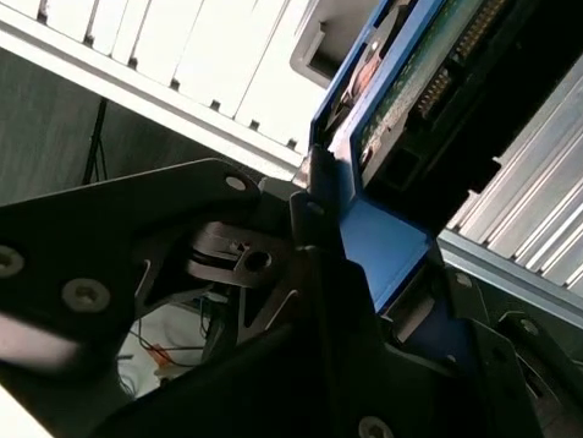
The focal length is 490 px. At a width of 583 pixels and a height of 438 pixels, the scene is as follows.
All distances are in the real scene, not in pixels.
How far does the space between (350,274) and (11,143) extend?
1497 millimetres

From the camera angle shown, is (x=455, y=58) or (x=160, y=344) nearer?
(x=455, y=58)

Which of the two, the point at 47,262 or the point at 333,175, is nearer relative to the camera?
the point at 47,262

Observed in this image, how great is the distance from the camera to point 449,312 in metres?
0.11

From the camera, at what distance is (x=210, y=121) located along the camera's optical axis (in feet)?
1.53

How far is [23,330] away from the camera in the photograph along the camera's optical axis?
0.07 m

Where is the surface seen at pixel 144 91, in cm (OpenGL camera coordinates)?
(-13.4, 11.7, -46.0)

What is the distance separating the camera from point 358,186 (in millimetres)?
128

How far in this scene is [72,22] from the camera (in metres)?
0.43

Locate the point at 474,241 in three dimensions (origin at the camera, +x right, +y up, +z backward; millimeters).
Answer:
(200, -25, -512)

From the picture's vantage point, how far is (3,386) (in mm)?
67

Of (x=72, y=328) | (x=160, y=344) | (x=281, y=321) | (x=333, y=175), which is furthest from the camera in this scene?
(x=160, y=344)

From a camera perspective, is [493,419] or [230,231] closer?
[493,419]

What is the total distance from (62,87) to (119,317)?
1366 millimetres

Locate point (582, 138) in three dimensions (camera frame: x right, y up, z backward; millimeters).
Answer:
(282, 78, -449)

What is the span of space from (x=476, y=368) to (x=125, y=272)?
0.212 feet

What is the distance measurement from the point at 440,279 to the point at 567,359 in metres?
0.04

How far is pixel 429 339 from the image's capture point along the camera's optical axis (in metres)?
0.11

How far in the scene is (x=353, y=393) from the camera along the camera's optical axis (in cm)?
7.0

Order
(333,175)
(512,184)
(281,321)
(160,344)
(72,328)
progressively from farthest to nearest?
(160,344)
(512,184)
(333,175)
(281,321)
(72,328)

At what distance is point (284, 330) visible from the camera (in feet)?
0.27
